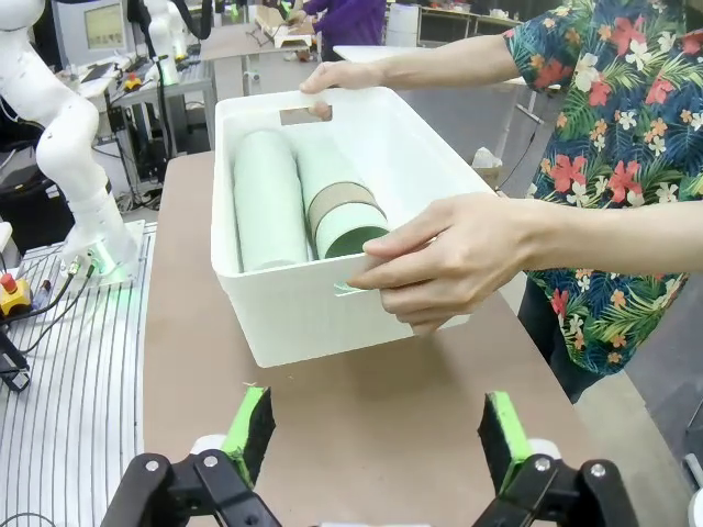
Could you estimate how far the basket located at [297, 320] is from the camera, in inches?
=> 14.7 inches
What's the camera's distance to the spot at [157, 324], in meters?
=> 0.591 meters
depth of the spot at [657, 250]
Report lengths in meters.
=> 0.274 meters
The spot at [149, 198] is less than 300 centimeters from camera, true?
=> Yes
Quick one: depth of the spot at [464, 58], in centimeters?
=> 57.5 centimeters
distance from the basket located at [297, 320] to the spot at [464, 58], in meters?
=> 0.518 meters
